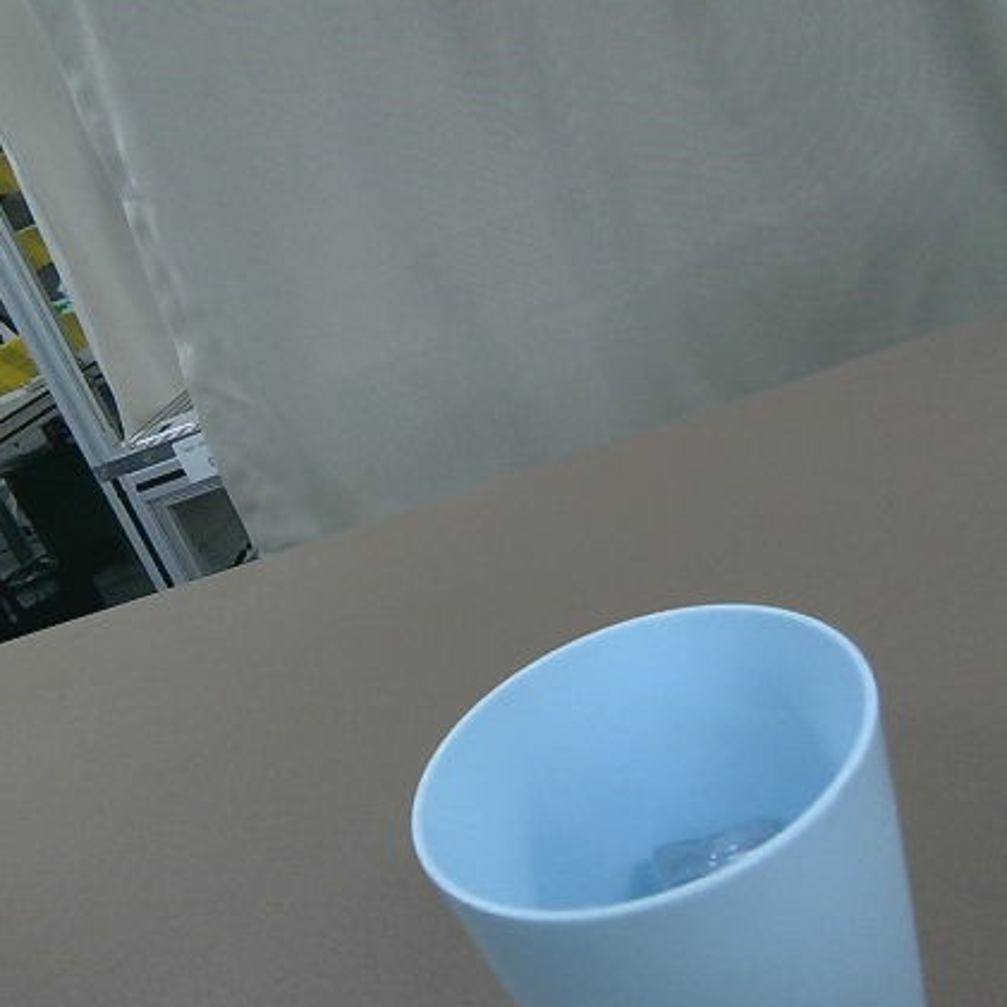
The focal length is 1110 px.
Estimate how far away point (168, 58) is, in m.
1.080
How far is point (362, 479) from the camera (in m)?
1.208
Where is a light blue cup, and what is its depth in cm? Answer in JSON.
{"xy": [673, 728], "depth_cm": 21.5}
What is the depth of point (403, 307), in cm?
114.4
